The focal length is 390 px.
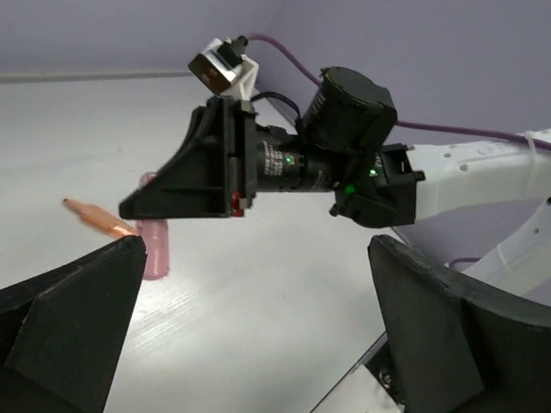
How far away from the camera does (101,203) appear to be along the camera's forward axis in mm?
563

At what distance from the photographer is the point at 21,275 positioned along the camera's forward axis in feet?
1.475

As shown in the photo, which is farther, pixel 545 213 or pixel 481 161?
pixel 545 213

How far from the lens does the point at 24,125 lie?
1.934 feet

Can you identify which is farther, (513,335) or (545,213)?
(545,213)

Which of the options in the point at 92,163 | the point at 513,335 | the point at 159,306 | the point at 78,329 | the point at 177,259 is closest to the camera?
the point at 513,335

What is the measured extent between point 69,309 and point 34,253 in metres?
0.451

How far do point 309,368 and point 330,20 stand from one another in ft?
2.461

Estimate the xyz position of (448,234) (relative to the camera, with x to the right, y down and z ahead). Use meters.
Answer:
(0.378, 0.060, 0.844)

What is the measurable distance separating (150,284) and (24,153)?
10.85 inches

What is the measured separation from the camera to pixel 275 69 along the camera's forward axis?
3.403 ft

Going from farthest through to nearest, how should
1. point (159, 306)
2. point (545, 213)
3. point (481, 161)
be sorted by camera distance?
point (159, 306), point (545, 213), point (481, 161)

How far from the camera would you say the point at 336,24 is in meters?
0.882

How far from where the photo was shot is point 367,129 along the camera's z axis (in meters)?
0.328

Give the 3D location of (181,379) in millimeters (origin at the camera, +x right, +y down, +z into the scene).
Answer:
(-111, 206, 458)

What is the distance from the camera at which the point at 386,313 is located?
0.438ft

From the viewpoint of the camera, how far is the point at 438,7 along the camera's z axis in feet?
2.414

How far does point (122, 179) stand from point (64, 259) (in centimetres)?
16.8

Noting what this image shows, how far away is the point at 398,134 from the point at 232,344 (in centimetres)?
58.6

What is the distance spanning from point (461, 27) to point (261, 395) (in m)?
0.722

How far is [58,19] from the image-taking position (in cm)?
64.6

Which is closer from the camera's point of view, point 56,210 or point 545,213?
point 545,213

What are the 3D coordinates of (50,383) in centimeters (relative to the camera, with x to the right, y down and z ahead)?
(-5.3, 4.2, 9.0)
